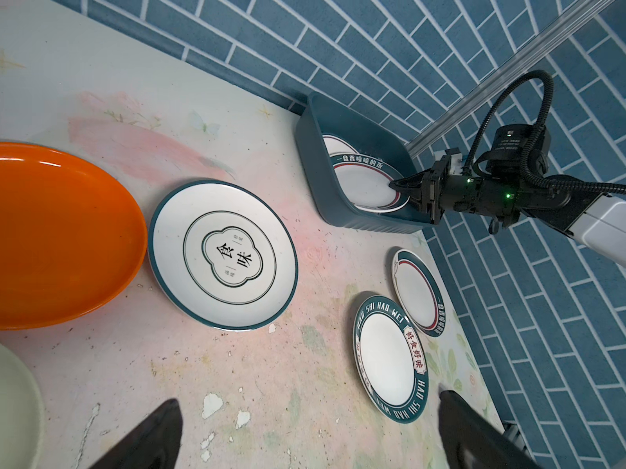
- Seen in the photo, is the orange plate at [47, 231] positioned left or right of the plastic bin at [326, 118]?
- left
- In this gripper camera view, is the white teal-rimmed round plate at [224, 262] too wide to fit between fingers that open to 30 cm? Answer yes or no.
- no
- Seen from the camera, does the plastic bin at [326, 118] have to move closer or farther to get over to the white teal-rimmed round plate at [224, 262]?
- closer
